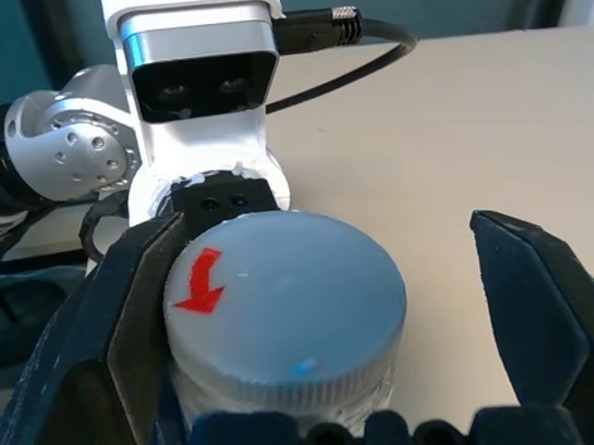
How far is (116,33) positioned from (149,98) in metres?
0.022

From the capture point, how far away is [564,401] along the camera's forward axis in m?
0.082

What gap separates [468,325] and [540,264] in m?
0.275

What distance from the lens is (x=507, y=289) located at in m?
0.106

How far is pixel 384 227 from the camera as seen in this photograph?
0.433 meters

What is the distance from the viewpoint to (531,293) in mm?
95

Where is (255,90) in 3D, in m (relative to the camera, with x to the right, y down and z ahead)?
(-0.015, -0.047, 0.175)

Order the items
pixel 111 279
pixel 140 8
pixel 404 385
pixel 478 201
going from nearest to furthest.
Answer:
1. pixel 111 279
2. pixel 140 8
3. pixel 404 385
4. pixel 478 201

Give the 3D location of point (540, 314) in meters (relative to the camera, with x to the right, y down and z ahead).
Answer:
(0.044, 0.017, 0.092)

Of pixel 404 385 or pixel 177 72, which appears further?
pixel 404 385

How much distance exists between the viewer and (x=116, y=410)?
0.080 m

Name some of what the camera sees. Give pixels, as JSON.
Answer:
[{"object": "round grey ribbed cap", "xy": [286, 308]}]

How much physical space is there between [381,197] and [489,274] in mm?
356

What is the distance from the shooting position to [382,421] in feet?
0.207

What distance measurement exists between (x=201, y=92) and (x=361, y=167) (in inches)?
13.91

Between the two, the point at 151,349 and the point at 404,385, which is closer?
the point at 151,349

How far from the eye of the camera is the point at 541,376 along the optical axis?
0.295 feet

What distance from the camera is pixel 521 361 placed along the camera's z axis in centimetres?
9.8
